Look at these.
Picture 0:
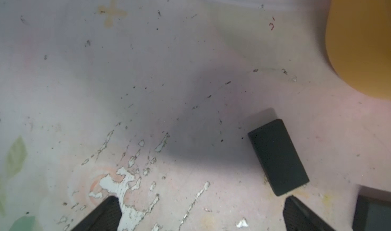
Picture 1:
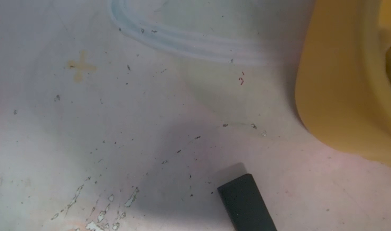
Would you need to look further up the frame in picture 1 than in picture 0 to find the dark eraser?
no

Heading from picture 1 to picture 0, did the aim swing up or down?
down

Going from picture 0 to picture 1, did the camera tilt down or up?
up

